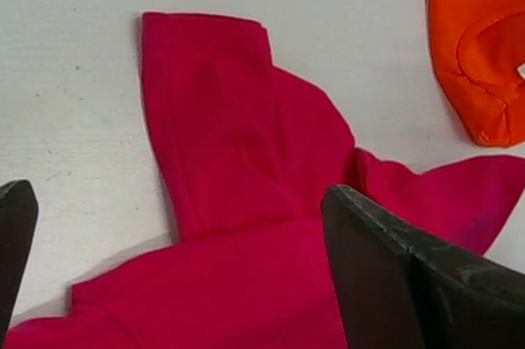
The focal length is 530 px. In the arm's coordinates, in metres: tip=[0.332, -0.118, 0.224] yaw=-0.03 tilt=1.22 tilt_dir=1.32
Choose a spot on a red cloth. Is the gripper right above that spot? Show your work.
Red cloth: pixel (207, 345)
Spot straight below the gripper: (18, 241)
Gap right in the picture: about 0.119 m
Gap up in the picture: about -0.063 m
Picture right, in the arm's axes = (cos(yaw), sin(yaw)) = (cos(-0.03), sin(-0.03)) = (1.000, -0.030)
Picture up, in the arm's axes = (-sin(yaw), cos(yaw)) = (0.030, 1.000)
Move = gap right * picture right + gap up * picture up = 0.119 * (1.000, -0.030) + (-0.063) * (0.030, 1.000) = (0.117, -0.067) m
Target = tip + move = (0.332, -0.118) + (0.117, -0.067) = (0.449, -0.185) m
Distance to move = sqrt(0.117^2 + (-0.067)^2) = 0.135 m
Lined up (within 0.02 m)? 0.135 >= 0.02, so no
